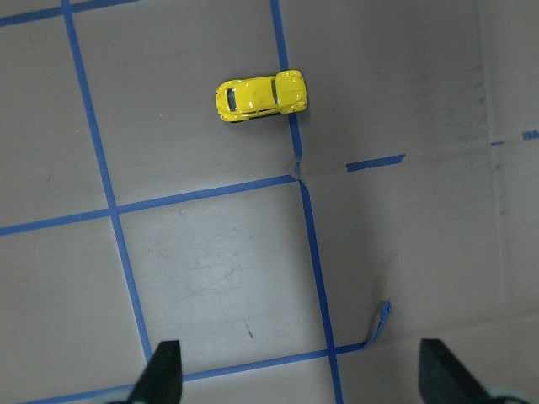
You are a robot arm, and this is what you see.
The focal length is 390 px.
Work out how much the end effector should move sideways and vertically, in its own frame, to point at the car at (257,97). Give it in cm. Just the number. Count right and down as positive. [-2.9, -14.7]
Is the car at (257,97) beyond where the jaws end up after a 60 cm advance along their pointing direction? Nope.
